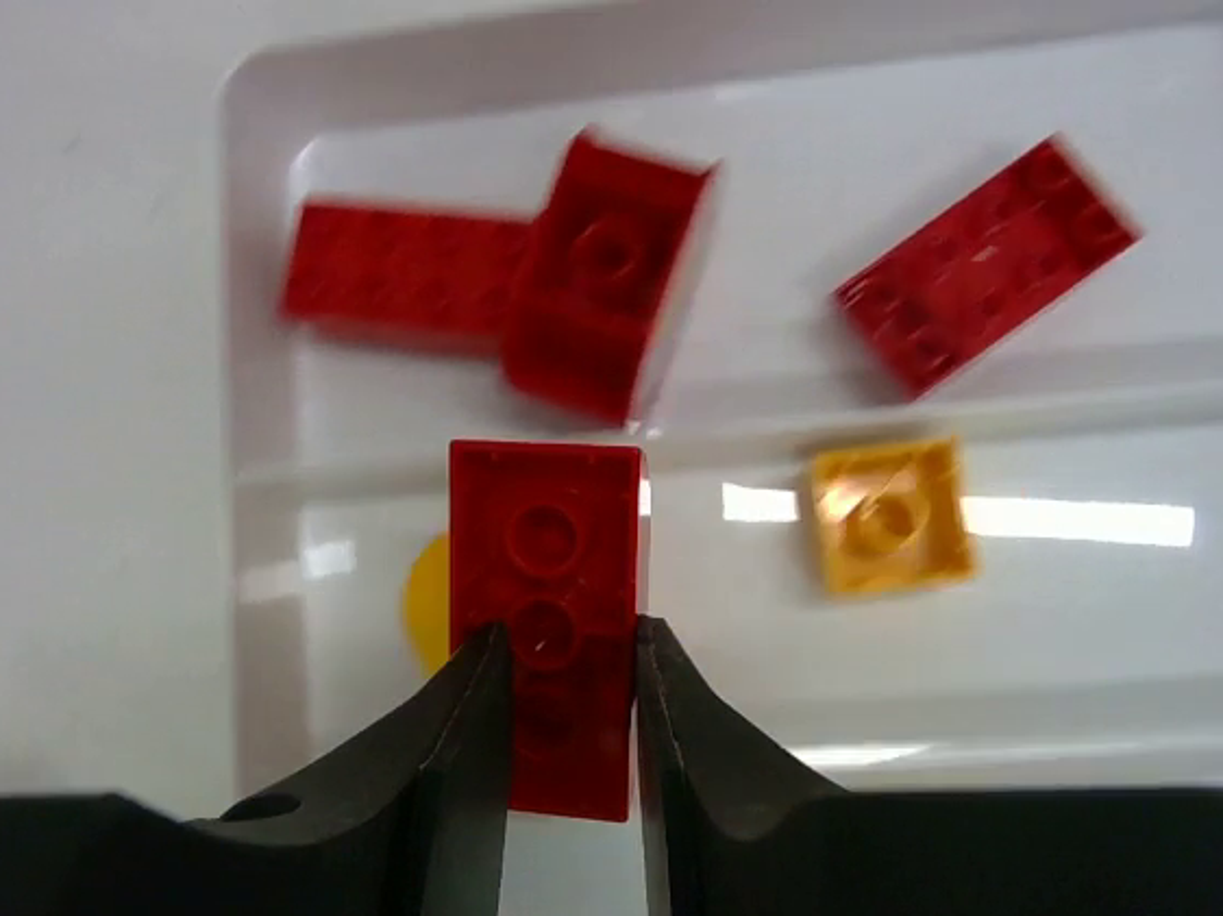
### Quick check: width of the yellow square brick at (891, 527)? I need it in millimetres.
I'd say 31 millimetres.

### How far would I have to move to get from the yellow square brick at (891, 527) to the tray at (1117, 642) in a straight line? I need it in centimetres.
It's about 6.6 centimetres.

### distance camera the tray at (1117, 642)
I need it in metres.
0.203 metres.

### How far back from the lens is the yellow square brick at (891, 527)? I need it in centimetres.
Around 18.9 centimetres.

